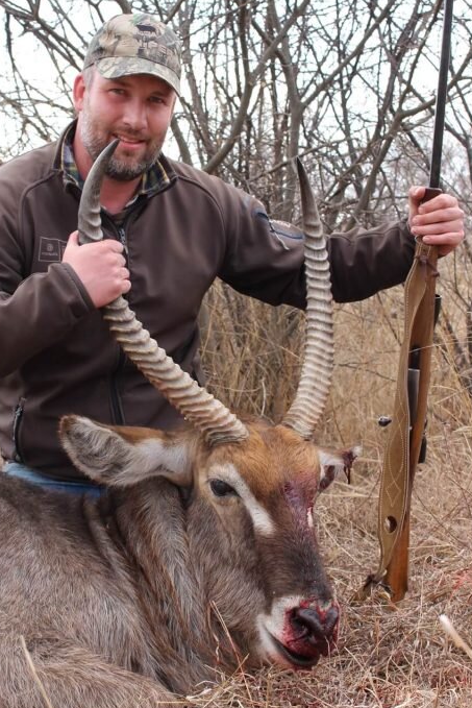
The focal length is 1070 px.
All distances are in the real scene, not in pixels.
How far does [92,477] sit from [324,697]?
113cm

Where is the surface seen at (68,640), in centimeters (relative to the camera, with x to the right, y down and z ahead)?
(-57, 97, 358)

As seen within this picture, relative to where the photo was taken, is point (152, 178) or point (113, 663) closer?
point (113, 663)

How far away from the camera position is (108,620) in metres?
3.74

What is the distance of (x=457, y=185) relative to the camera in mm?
9278

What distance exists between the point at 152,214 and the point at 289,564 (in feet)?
6.20

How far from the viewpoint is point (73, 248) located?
151 inches

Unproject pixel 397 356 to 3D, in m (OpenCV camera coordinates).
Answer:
(0.98, 0.01, 6.53)

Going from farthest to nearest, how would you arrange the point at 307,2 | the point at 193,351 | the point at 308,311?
1. the point at 307,2
2. the point at 193,351
3. the point at 308,311

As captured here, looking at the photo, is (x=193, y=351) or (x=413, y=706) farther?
(x=193, y=351)

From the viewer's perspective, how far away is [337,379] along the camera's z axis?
6.58 metres

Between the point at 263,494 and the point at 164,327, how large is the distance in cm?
136

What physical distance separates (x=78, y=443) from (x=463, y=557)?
1897mm

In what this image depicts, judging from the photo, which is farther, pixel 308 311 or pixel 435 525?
pixel 435 525

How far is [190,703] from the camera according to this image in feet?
11.8

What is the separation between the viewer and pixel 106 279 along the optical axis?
12.3 feet

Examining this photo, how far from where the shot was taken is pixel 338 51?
257 inches

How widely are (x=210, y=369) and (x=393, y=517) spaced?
2171 mm

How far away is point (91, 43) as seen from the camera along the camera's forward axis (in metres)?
4.75

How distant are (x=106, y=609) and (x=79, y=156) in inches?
80.7

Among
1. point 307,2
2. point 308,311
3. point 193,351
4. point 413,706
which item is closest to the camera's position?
point 413,706

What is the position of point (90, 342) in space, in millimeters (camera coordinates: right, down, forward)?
(-624, -49, 4544)

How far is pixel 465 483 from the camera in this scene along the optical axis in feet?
17.9
